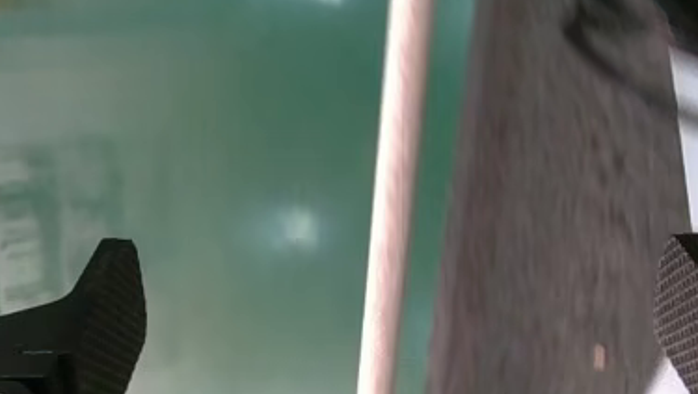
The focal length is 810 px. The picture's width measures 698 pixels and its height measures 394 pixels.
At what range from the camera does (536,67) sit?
52.5cm

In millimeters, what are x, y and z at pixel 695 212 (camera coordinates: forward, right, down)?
(295, 126, 6)

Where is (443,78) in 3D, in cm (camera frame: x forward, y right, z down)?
(58.0, 6.7, -8.4)

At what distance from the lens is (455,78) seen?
0.574 meters

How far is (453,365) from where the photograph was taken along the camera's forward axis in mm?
624

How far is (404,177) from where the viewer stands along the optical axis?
1.804 ft

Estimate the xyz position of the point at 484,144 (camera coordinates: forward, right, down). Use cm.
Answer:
(56.6, 9.4, -3.7)

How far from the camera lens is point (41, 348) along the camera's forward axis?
0.121 m

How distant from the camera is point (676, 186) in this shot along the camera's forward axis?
1.531 ft

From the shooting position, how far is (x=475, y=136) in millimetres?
571

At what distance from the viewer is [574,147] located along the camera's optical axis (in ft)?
1.688

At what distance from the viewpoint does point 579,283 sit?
0.528 meters
